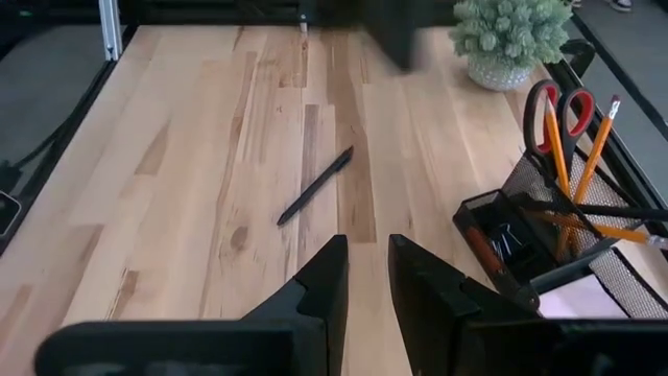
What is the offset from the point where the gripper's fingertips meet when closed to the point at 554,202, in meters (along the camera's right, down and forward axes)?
(0.186, -0.006, 0.201)

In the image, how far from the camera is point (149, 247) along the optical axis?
1.189 ft

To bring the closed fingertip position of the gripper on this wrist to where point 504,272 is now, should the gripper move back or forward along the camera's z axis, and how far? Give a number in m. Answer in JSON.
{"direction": "forward", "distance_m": 0.219}

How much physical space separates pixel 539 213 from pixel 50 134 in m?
0.602

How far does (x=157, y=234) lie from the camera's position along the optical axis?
37.2cm

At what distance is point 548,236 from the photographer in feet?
1.086

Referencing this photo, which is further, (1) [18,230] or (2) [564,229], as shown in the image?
(1) [18,230]

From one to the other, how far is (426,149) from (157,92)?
0.405 metres

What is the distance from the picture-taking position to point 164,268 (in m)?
0.349

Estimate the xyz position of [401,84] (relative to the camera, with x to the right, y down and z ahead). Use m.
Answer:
(0.095, -0.164, 0.531)

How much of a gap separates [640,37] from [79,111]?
10.023ft

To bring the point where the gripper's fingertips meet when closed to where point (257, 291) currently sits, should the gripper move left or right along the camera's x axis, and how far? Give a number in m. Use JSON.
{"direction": "left", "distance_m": 0.094}

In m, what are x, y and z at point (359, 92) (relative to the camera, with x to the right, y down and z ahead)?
(0.029, -0.147, 0.518)

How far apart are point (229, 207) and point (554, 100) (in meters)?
0.352

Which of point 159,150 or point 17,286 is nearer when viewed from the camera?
point 17,286

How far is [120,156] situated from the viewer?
434 mm

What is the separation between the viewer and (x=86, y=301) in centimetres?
32.8

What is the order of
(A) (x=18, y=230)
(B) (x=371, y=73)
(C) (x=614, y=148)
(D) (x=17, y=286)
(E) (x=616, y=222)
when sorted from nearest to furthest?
(E) (x=616, y=222) < (D) (x=17, y=286) < (A) (x=18, y=230) < (C) (x=614, y=148) < (B) (x=371, y=73)

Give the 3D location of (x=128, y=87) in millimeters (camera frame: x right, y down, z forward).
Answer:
(-323, -155, 512)

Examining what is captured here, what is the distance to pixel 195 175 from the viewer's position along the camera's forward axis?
419 mm

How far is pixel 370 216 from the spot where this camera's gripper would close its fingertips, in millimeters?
284

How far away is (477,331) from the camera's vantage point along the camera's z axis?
0.053 m

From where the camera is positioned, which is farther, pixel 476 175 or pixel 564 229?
pixel 476 175

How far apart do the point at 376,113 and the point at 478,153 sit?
151 millimetres

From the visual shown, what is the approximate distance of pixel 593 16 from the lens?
2380 millimetres

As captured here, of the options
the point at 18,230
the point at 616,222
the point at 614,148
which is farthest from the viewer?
the point at 614,148

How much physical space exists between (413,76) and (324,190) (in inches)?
10.34
